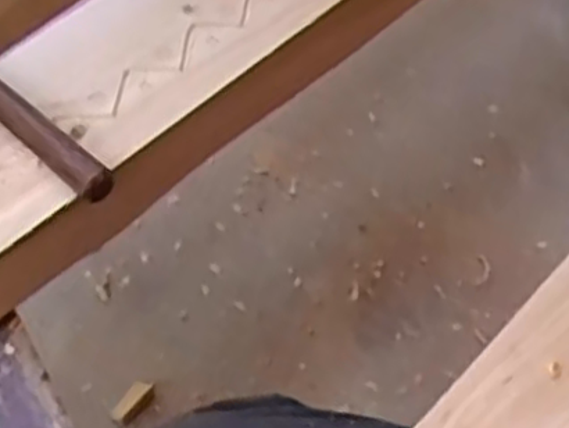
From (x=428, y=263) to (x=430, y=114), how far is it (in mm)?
247

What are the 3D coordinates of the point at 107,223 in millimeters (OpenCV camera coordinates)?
(-87, 4, 422)

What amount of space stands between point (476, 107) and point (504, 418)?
0.951 meters

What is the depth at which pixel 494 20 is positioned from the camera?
4.522 ft

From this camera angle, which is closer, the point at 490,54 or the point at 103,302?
the point at 103,302

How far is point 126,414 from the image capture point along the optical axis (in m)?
0.975

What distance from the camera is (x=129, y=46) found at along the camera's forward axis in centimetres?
46.7

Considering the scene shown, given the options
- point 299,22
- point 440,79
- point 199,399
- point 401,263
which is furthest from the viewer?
point 440,79

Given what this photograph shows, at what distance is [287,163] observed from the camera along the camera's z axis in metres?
1.179

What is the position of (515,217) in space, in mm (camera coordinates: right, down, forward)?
(310, 4, 1149)

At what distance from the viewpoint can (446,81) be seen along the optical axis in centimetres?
126.3

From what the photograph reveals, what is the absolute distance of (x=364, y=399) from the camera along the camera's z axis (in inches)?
38.11

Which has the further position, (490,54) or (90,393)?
(490,54)

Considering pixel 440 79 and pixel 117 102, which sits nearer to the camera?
pixel 117 102

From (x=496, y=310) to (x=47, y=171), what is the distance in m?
0.737

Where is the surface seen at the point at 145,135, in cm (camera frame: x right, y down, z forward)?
(-6.9, -3.9, 42.3)

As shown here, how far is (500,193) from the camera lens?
1171 mm

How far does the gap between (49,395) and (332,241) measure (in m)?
0.731

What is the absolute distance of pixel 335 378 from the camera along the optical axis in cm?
98.6

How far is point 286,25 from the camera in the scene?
1.566ft

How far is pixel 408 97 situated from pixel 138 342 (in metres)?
0.526

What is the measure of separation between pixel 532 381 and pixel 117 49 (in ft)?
0.897

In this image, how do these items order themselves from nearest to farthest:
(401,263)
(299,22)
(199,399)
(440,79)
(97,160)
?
(97,160) → (299,22) → (199,399) → (401,263) → (440,79)
